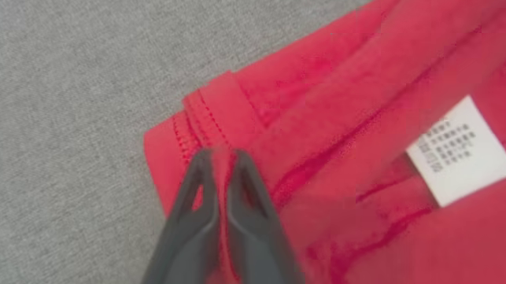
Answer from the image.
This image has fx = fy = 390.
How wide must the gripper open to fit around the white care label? 2.7 centimeters
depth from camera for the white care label 11.8 centimeters
